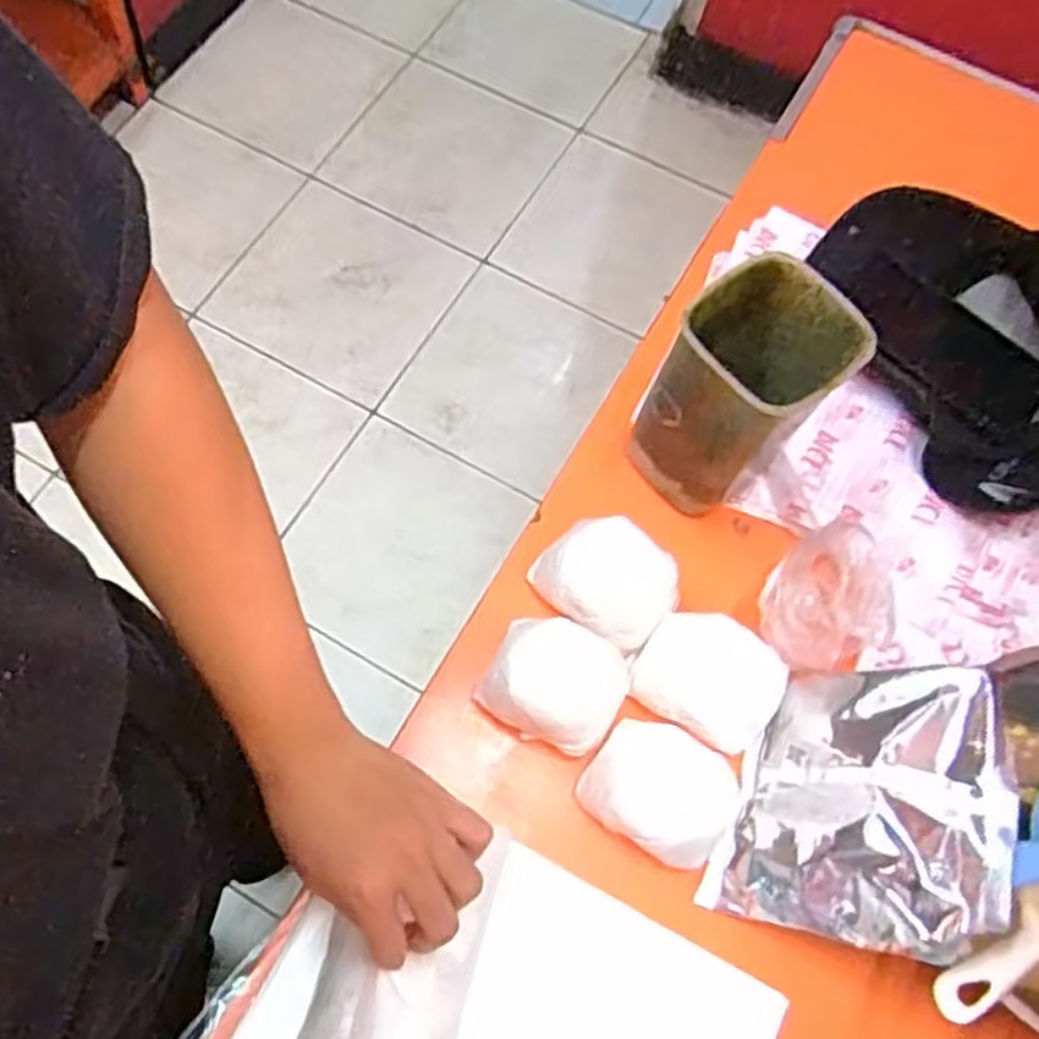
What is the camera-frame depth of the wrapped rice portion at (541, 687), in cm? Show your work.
Edge pixels: (494, 654), (615, 719)
Physical size across the line of sight ≈ 8.9 cm
Size in pixels = √((615 - 494)² + (719 - 654)²) = 137 px
Focal length ≈ 890 px
Depth = focal length · physical size / size in pixels = 890 · 8.9 / 137 = 57.8 cm
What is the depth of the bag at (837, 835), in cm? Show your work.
Edge pixels: (694, 897), (1012, 897)
Physical size across the line of sight ≈ 18.5 cm
Size in pixels = 1012 - 694 = 318 px
Depth = focal length · physical size / size in pixels = 890 · 18.5 / 318 = 51.8 cm
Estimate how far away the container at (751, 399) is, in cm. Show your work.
Edge pixels: (639, 472), (832, 284)
Physical size across the line of sight ≈ 18.0 cm
Size in pixels = √((832 - 639)² + (472 - 284)²) = 269 px
Depth = focal length · physical size / size in pixels = 890 · 18.0 / 269 = 59.6 cm
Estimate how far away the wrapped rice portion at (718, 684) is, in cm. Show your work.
Edge pixels: (649, 637), (772, 716)
Physical size across the line of sight ≈ 9.5 cm
Size in pixels = √((772 - 649)² + (716 - 637)²) = 146 px
Depth = focal length · physical size / size in pixels = 890 · 9.5 / 146 = 57.9 cm
